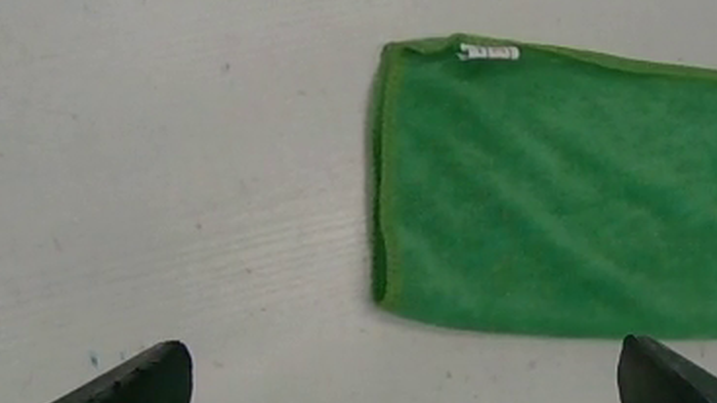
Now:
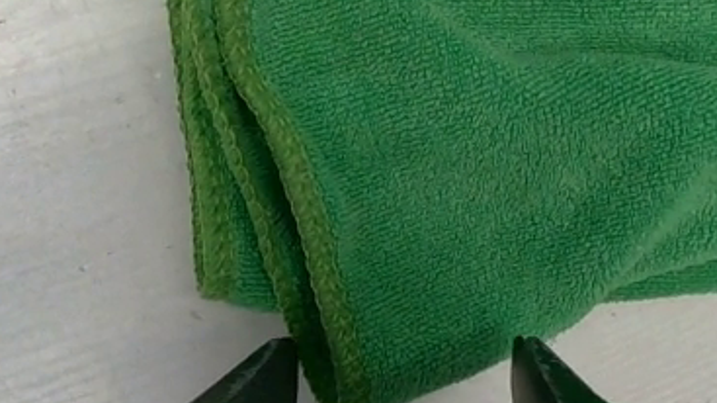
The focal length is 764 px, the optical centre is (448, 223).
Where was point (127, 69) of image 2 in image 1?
[347, 215]
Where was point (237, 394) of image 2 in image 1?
on the gripper
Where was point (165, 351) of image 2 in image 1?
[349, 347]
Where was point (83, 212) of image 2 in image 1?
[321, 275]
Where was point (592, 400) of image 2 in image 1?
on the gripper
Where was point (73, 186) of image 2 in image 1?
[319, 264]
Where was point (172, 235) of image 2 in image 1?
[358, 290]
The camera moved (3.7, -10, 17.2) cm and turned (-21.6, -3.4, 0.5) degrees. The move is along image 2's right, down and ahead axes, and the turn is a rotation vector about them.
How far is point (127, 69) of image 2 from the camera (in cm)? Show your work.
Same point in image 1: (347, 215)
Lens distortion: small
Corrected for the turn = (347, 215) rotated by (21.6, 3.4, -0.5) degrees = (386, -87)
Shift in x = 386 - 127 = 259 px
Pixels from centre = 386 - 448 = -62 px
Depth = (focal length * move right - pixels from centre * move ahead) / shift = (764 * 3.7 - (-62) * 17.2) / 259 = (2826.8 - (-1066.4)) / 259 = 3893.2 / 259 = 15.0 cm
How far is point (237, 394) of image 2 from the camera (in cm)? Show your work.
Same point in image 1: it moves with the camera, so can't triangulate
Estimated depth ≈ 11.0 cm
